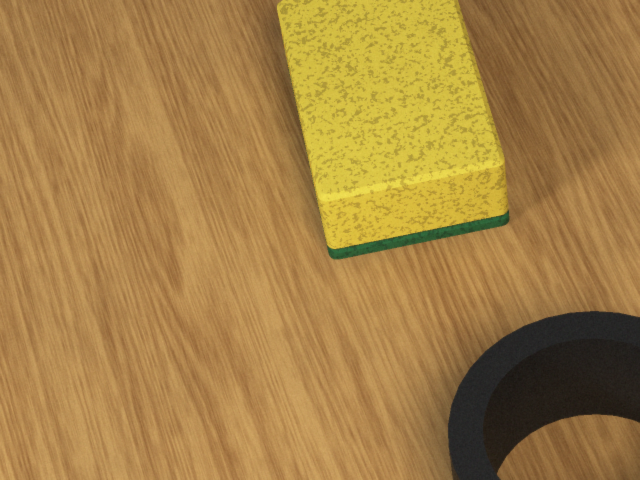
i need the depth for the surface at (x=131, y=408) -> approx. 84.4 centimeters
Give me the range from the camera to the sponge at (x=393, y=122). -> approx. 86.8 centimeters
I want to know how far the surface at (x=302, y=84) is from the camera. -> approx. 88.6 centimeters
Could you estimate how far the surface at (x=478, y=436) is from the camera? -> approx. 75.9 centimeters
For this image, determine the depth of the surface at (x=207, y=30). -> approx. 96.9 centimeters
